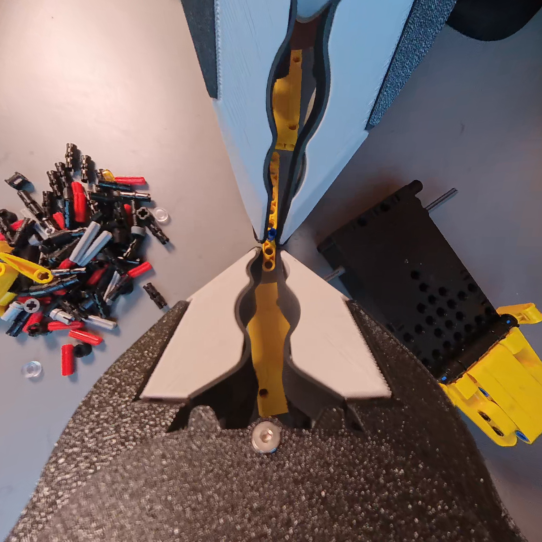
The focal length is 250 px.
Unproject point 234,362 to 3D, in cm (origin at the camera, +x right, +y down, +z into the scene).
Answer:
(-1.0, 2.7, 7.1)

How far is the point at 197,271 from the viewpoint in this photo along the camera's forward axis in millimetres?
150

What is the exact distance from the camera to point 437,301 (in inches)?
5.32

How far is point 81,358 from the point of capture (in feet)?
0.448

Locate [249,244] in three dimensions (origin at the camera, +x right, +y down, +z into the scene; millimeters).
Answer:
(-13, -16, 155)

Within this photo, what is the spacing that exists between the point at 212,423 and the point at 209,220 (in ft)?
0.398

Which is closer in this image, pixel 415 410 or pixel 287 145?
pixel 415 410

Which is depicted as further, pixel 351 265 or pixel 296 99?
pixel 296 99

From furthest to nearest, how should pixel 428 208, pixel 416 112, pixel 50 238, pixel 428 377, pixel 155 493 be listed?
1. pixel 416 112
2. pixel 428 208
3. pixel 50 238
4. pixel 428 377
5. pixel 155 493

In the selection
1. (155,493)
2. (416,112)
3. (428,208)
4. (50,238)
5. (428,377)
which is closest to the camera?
(155,493)

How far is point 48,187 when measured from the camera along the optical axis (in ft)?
0.489

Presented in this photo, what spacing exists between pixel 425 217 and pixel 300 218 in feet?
0.243

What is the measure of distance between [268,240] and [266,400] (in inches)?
3.52

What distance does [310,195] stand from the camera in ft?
0.383

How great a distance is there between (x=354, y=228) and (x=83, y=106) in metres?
0.180

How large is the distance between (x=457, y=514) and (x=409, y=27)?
13.1 centimetres

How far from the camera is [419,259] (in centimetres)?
13.8

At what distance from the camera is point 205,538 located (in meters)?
0.038

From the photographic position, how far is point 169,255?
15.0 centimetres

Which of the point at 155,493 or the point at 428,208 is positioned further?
the point at 428,208

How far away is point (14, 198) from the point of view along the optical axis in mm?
146

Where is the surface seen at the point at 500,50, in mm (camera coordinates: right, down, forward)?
(176, -168, 195)

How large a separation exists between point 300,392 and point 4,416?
0.163 metres
